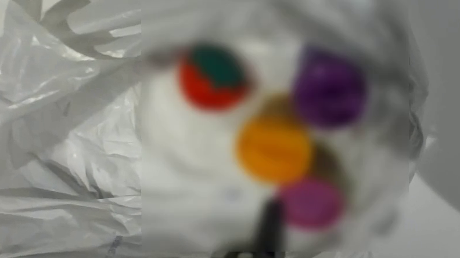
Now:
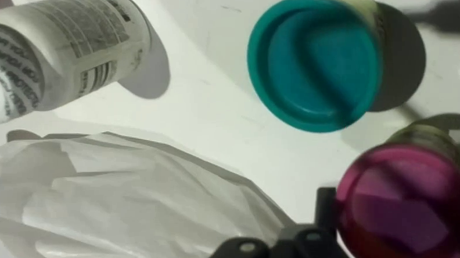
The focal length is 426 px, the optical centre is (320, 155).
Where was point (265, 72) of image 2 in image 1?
out of view
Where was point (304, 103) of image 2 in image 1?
out of view
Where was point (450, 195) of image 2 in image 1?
moved
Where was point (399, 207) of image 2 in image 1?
moved
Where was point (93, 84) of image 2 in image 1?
out of view
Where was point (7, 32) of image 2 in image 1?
out of view
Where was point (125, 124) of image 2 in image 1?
out of view
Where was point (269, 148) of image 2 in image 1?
out of view
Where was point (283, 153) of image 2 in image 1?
out of view
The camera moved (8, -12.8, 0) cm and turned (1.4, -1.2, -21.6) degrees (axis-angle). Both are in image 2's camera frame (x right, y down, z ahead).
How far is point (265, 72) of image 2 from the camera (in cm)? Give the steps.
In image 1: out of view, so can't triangulate
Depth by eye ≈ 16.3 cm
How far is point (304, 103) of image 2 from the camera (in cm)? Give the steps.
In image 1: out of view, so can't triangulate
Depth by eye ≈ 16.5 cm
